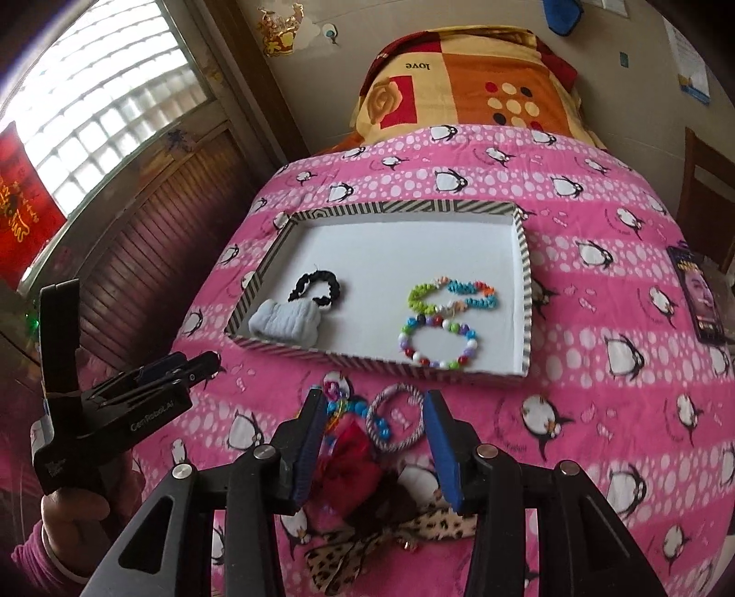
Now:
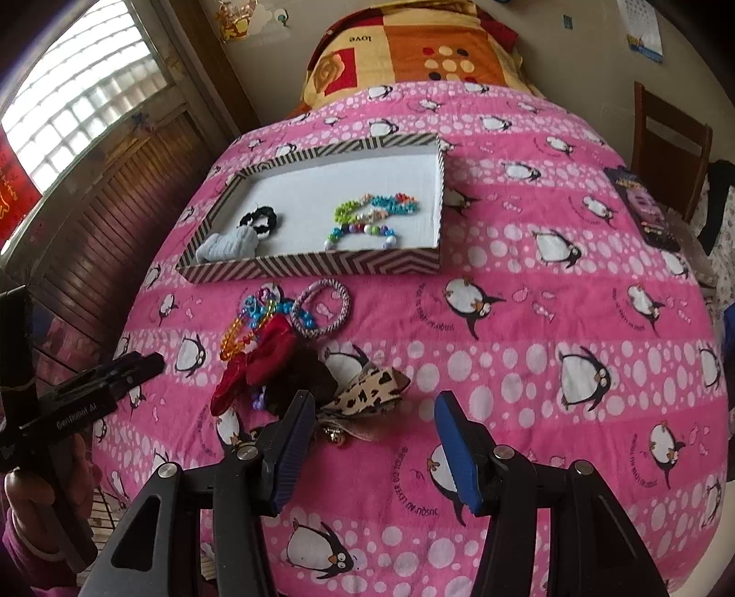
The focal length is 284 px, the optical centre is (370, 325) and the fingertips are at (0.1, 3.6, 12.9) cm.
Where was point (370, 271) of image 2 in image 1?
[450, 381]
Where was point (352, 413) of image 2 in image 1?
[431, 536]
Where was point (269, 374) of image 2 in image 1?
[355, 505]
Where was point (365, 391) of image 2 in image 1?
[447, 521]
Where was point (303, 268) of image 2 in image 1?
[378, 368]
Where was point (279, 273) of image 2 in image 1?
[348, 365]
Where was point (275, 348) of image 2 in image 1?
[358, 475]
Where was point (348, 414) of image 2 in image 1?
[428, 536]
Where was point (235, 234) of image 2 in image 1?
[296, 310]
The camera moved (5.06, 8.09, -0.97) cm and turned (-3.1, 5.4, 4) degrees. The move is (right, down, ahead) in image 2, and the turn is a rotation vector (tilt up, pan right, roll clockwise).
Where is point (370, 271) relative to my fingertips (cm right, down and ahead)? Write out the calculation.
Match in image 1: (450, 381)
Lens distortion: small
Corrected for the turn = (450, 381) rotated by (3.1, -5.4, -4) degrees = (424, 360)
Shift in y = 360 - 271 = 89 px
Pixels from centre = 360 - 325 = 35 px
Depth = (focal length * move down - pixels from centre * move ahead) / shift = (284 * 8.09 - 35 * (-0.97)) / 89 = (2297.56 - (-33.95)) / 89 = 2331.51 / 89 = 26.2 cm
Right of the camera = (x - centre x) * depth / focal length = (370 - 370) * 26.2 / 284 = 0.0 cm
Down from the camera = (y - centre y) * depth / focal length = (271 - 325) * 26.2 / 284 = -5.0 cm
Offset = (right, down, depth) - fingertips = (0.0, -5.0, 26.2) - (0.1, 3.6, 12.9) = (-0.1, -8.6, 13.3) cm
Between the fingers? no
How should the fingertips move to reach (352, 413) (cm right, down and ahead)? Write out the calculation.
Match in image 1: (431, 536)
Lens distortion: too large to triangulate
Depth by eye ~ 17.9 cm
Right of the camera ~ -1.2 cm
Down from the camera ~ 5.7 cm
Offset = (right, down, depth) - fingertips = (-1.2, 5.7, 17.9) - (0.1, 3.6, 12.9) = (-1.3, 2.1, 5.0) cm
Between the fingers? no
